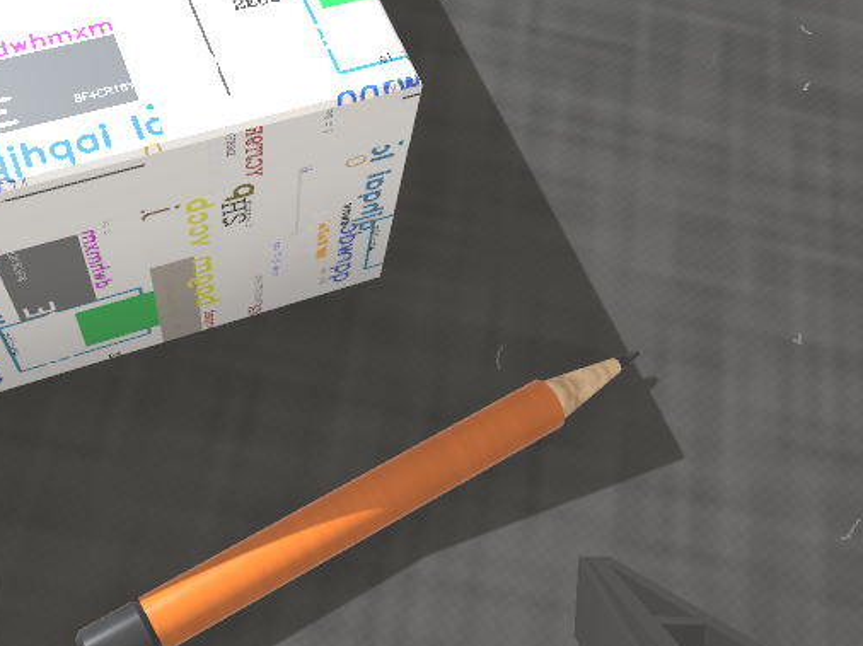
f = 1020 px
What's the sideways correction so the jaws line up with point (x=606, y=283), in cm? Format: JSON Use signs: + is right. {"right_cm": 5.9}
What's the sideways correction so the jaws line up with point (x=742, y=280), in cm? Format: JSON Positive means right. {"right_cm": 8.7}
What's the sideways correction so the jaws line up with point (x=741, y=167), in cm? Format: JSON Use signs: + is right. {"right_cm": 9.1}
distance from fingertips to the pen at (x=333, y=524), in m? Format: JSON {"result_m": 0.014}
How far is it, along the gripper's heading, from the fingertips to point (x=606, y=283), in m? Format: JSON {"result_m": 0.050}
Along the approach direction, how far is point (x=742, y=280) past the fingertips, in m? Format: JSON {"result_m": 0.054}
